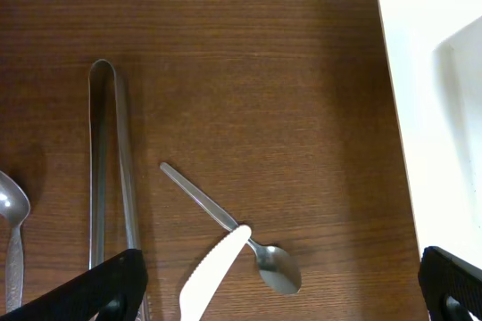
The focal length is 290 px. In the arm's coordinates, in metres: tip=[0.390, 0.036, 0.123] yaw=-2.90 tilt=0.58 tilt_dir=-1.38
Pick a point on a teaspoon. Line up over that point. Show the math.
Teaspoon: pixel (221, 214)
Spot straight below the gripper: (278, 224)
Error right in the image ≈ -0.043 m
Error up in the image ≈ 0.008 m
Image right, in the arm's axes = (cos(yaw), sin(yaw)) = (cos(-2.90), sin(-2.90)) = (-0.971, -0.239)
Image up, in the arm's axes = (-sin(yaw), cos(yaw)) = (0.239, -0.971)
Move = error right × image right + error up × image up = -0.043 × (-0.971, -0.239) + 0.008 × (0.239, -0.971) = (0.044, 0.003) m
New position = tip + move = (0.390, 0.036) + (0.044, 0.003) = (0.434, 0.039) m
Distance to move = √(0.044² + 0.003²) = 0.044 m
Lined up before the move (within 0.02 m)? 0.044 ≥ 0.02, so no
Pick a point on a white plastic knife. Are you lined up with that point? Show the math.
White plastic knife: pixel (212, 273)
Spot straight below the gripper: (278, 224)
Error right in the image ≈ -0.049 m
Error up in the image ≈ -0.036 m
Image right, in the arm's axes = (cos(yaw), sin(yaw)) = (cos(-2.90), sin(-2.90)) = (-0.971, -0.239)
Image up, in the arm's axes = (-sin(yaw), cos(yaw)) = (0.239, -0.971)
Move = error right × image right + error up × image up = -0.049 × (-0.971, -0.239) + (-0.036) × (0.239, -0.971) = (0.039, 0.047) m
New position = tip + move = (0.390, 0.036) + (0.039, 0.047) = (0.429, 0.083) m
Distance to move = √(0.039² + 0.047²) = 0.061 m
Lined up (within 0.02 m)? 0.061 ≥ 0.02, so no
